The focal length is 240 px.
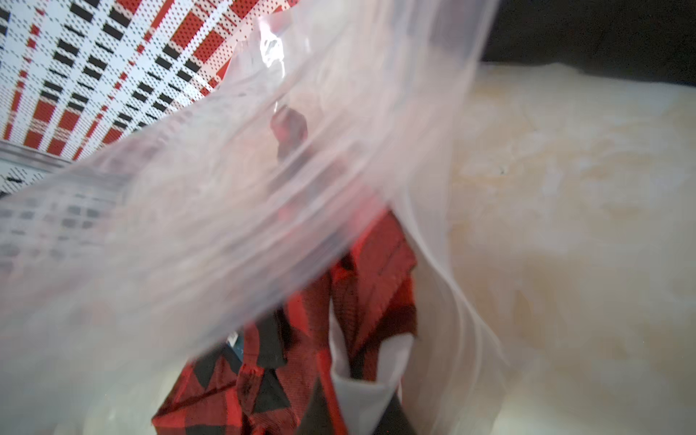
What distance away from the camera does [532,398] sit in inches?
4.20

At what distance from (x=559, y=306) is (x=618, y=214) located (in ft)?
0.150

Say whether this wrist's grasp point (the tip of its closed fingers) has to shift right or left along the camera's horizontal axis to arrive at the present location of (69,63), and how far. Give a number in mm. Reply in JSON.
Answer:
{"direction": "left", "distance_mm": 485}

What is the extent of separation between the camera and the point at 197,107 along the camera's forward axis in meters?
0.390

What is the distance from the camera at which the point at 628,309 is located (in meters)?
0.098

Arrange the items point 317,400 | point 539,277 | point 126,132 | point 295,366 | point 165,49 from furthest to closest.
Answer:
point 126,132 → point 165,49 → point 295,366 → point 539,277 → point 317,400

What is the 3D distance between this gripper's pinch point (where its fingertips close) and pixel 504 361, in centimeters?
7.7

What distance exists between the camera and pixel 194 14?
1.221 ft

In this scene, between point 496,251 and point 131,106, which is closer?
point 496,251

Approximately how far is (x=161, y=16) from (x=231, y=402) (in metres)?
0.496

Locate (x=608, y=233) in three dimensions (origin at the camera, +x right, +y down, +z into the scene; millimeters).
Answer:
(114, 8, 107)

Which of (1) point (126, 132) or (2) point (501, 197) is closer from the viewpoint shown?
(2) point (501, 197)

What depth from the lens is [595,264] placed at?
0.349ft

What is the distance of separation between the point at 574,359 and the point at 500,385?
1.25 inches

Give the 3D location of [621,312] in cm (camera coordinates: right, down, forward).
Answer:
(11.0, 3.7, 9.9)

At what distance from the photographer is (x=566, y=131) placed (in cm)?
12.5

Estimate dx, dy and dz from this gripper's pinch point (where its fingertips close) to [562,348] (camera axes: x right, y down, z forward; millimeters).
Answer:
(92, 4, 10)

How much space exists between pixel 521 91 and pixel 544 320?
117mm

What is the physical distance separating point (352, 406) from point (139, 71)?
61.6 cm

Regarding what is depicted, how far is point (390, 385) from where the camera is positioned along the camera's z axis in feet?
0.233

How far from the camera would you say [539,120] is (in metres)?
0.133

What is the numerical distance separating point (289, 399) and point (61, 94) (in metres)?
0.686

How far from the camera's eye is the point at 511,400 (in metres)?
0.110

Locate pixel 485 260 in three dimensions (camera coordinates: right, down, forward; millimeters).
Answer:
(73, 23, 130)

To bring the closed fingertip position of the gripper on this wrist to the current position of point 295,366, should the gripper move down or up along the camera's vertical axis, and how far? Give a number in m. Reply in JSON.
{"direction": "down", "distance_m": 0.047}

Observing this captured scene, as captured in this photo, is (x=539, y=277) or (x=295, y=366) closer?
(x=539, y=277)

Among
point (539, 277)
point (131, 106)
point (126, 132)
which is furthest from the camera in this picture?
point (126, 132)
